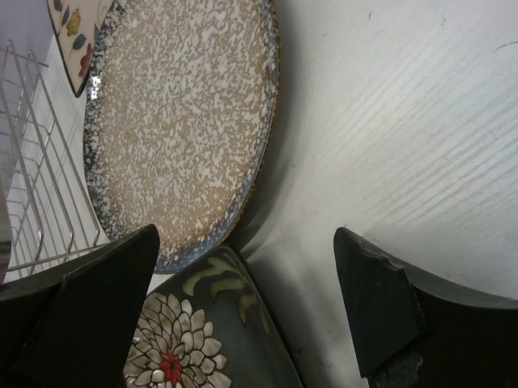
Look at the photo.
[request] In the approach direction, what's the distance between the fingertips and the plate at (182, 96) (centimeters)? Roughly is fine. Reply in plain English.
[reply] To be level with the plate at (182, 96), the gripper must still advance 14 cm.
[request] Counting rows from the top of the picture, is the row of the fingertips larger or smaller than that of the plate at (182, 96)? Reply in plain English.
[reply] The row number is larger for the fingertips.
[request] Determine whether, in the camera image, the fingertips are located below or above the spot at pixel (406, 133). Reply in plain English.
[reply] The fingertips appear below the spot at pixel (406, 133) in the camera image.
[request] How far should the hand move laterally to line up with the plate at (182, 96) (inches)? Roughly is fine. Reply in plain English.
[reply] The lateral shift required before the jaws line up with the plate at (182, 96) is 2 in to the left.
